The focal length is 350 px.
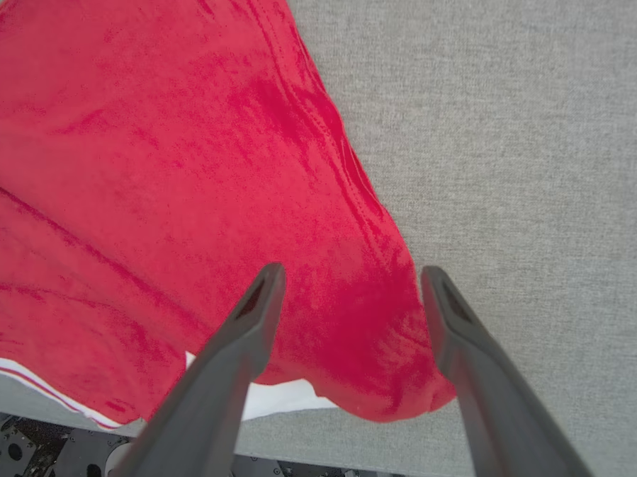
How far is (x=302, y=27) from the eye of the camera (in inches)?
6.64

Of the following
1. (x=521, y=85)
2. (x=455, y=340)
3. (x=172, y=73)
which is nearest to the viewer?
(x=455, y=340)

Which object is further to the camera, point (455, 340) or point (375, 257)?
point (375, 257)

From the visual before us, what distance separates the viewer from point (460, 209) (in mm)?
165

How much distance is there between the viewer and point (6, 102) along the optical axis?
0.641ft

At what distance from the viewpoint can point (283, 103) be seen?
6.69 inches

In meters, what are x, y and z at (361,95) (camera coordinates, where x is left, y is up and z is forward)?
(-0.021, 0.069, 0.167)

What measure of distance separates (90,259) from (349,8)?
0.18 m

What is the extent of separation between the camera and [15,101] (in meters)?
0.20

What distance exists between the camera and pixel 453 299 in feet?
0.29

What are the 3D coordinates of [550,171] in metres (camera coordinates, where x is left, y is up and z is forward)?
(-0.111, 0.032, 0.158)

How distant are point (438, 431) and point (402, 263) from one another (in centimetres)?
9.3

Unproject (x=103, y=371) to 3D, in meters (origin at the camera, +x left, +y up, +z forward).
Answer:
(0.119, -0.074, 0.197)

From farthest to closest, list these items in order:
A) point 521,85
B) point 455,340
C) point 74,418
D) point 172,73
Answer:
point 74,418
point 172,73
point 521,85
point 455,340

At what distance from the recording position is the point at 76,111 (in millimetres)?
189

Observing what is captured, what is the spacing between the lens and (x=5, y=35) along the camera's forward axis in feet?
0.63

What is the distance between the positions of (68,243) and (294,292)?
0.410 feet

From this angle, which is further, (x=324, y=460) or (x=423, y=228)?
(x=324, y=460)

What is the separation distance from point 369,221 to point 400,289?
37 mm

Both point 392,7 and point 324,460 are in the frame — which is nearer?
point 392,7

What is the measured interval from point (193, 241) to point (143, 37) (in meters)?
0.11

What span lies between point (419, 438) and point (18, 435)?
254 millimetres

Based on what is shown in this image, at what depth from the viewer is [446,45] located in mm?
160
